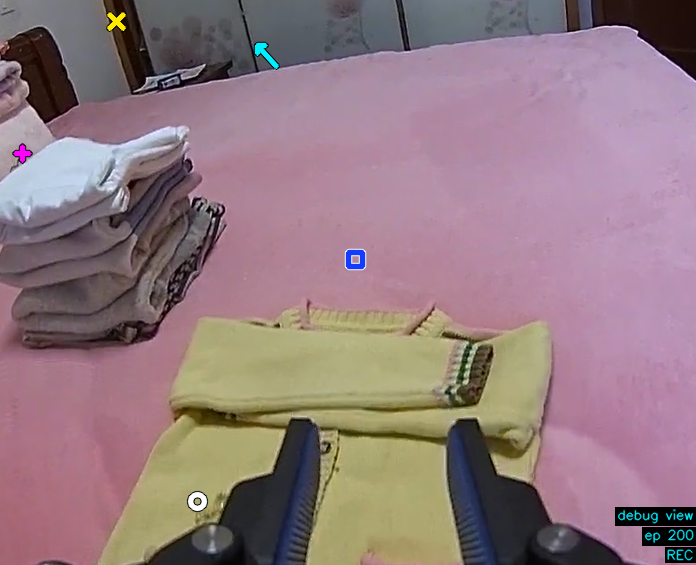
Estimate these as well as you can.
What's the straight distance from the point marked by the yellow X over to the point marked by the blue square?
I get 2445 millimetres.
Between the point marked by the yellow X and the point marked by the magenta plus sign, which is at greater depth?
I'd go with the point marked by the yellow X.
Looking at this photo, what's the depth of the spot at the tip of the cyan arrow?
2390 millimetres, roughly.
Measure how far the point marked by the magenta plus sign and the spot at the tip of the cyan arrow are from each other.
Looks like 1552 millimetres.
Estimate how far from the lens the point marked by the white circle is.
Close to 397 millimetres.
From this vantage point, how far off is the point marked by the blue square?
Around 656 millimetres.
